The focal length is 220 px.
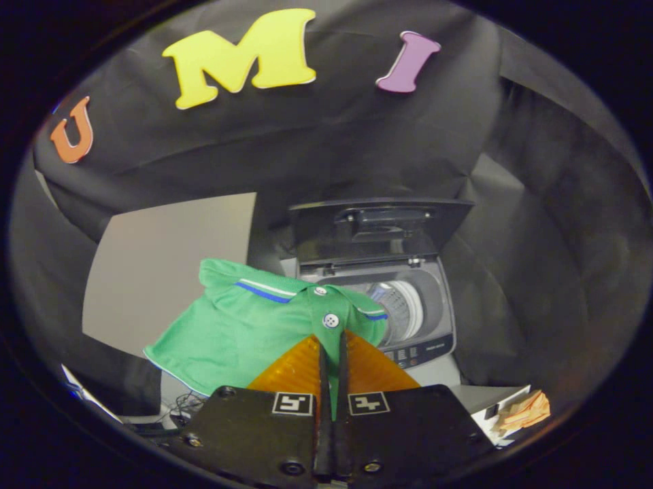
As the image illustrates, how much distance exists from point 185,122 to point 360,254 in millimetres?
630

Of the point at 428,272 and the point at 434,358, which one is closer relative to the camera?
the point at 434,358

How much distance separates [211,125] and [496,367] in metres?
1.593

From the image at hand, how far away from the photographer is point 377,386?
7.3 centimetres

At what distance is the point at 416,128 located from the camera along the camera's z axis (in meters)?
0.584

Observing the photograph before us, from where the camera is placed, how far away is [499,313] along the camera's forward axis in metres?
0.661

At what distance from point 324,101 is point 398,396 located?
25.90 inches

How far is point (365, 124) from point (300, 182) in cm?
33.9

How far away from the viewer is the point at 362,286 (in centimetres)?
54.1

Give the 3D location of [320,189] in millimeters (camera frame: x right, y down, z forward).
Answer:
(-27, -250, 840)

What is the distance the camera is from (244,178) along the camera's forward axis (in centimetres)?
69.7

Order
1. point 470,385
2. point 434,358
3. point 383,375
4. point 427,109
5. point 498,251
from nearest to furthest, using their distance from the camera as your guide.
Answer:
point 383,375 < point 434,358 < point 427,109 < point 498,251 < point 470,385

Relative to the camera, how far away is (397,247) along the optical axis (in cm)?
47.2

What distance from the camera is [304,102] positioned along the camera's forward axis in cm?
46.5

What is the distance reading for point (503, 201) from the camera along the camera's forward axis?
1.886ft

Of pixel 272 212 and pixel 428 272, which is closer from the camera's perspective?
pixel 428 272

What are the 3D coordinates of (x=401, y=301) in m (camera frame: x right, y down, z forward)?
(0.206, 0.182, 0.560)
